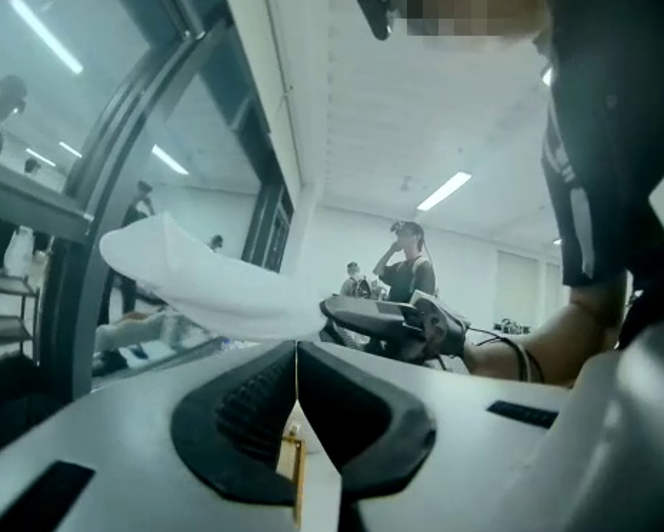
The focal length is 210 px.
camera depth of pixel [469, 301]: 4.098m.
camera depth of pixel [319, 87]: 1.547m.
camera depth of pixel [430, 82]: 1.447m.
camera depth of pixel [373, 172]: 3.040m.
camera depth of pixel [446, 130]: 1.981m.
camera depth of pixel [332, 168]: 3.106m.
